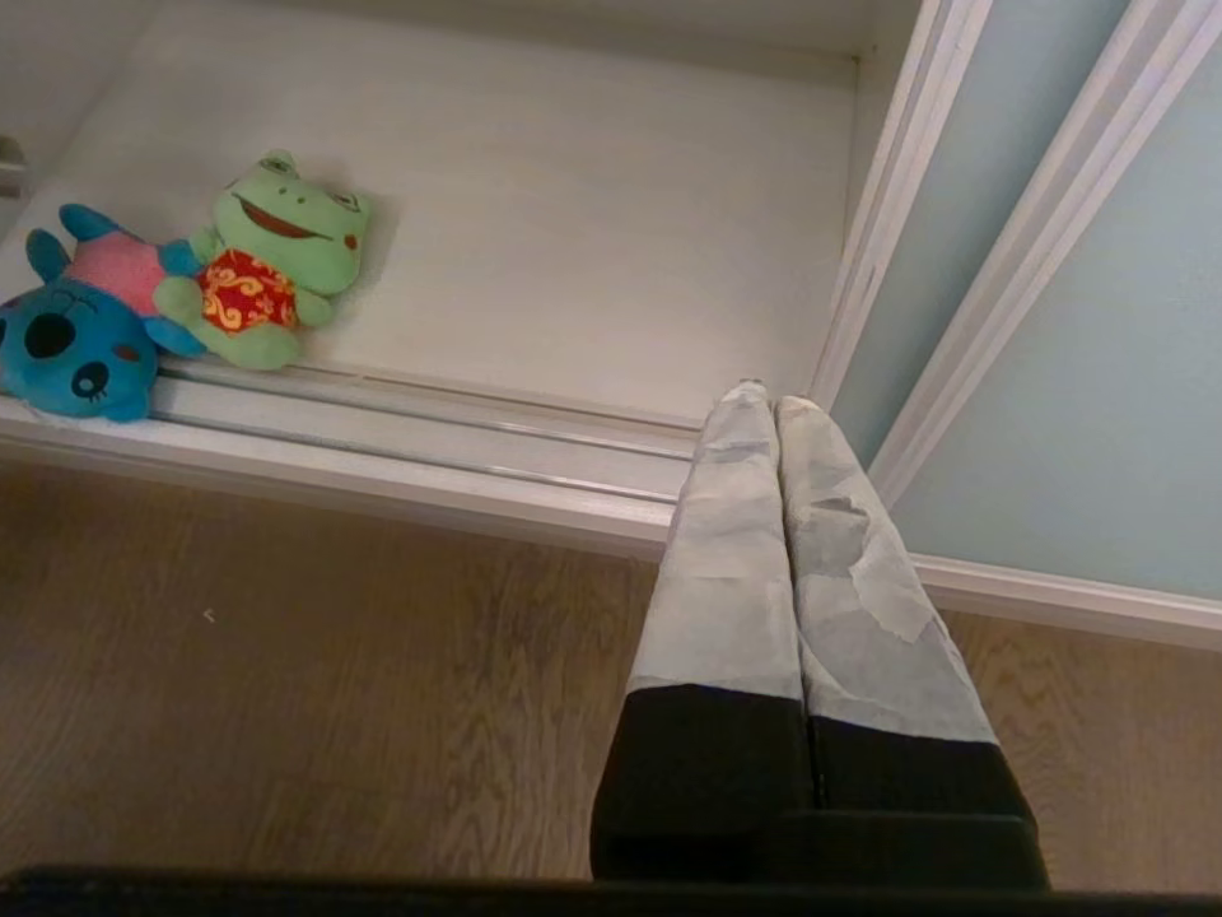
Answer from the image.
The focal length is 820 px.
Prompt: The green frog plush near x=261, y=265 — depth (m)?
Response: 0.706 meters or so.

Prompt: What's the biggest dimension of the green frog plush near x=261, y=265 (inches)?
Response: I'd say 6.7 inches.

